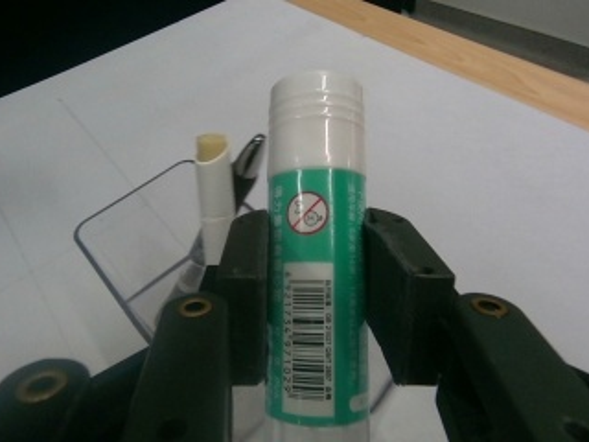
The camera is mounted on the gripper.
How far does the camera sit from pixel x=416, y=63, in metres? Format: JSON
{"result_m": 0.400}
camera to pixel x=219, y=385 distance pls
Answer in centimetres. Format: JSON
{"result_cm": 5.3}
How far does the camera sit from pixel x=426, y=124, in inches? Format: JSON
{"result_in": 13.5}
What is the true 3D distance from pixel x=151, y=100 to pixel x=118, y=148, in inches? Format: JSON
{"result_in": 2.8}
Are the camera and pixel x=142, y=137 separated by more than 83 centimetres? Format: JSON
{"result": false}
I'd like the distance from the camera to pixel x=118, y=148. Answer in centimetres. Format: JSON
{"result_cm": 34.9}
